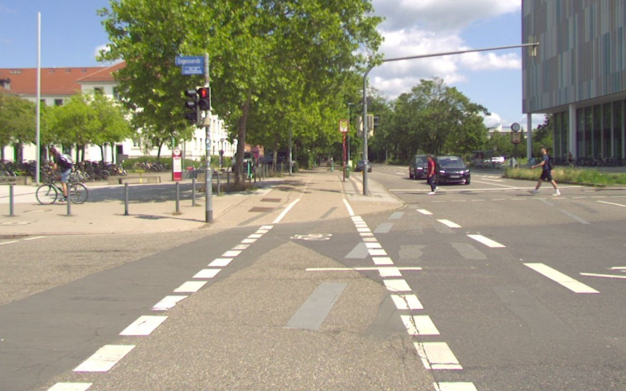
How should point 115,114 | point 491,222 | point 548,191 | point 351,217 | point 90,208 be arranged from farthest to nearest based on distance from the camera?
point 115,114 → point 548,191 → point 90,208 → point 351,217 → point 491,222

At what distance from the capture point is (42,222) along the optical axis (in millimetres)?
12094

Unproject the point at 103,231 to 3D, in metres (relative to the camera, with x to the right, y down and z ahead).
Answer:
(-4.29, 0.72, 10.65)

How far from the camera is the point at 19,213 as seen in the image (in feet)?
44.6

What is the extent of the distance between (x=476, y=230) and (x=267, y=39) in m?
12.4

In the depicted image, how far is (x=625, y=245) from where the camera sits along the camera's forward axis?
7.74 meters

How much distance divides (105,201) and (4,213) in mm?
3587

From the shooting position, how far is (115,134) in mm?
36647

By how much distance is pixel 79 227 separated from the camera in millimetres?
11370

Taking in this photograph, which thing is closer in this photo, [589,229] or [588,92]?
[589,229]

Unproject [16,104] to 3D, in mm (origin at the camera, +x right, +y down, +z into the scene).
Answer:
(-20544, -6121, 35120)

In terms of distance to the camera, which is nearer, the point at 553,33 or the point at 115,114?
the point at 115,114

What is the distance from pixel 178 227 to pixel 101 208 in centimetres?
490

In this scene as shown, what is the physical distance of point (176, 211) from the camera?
13436 mm

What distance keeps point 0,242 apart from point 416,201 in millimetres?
12056

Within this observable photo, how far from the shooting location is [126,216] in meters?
12.7

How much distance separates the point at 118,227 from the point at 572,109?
6889 centimetres

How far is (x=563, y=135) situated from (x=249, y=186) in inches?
2826

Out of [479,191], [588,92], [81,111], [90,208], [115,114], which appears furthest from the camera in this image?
[588,92]

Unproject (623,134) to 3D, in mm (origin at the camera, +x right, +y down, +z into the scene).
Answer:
(37819, -7268, 62893)

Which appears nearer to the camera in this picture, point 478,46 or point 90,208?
point 90,208

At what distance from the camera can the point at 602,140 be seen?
6774 cm

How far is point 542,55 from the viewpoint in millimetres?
74086
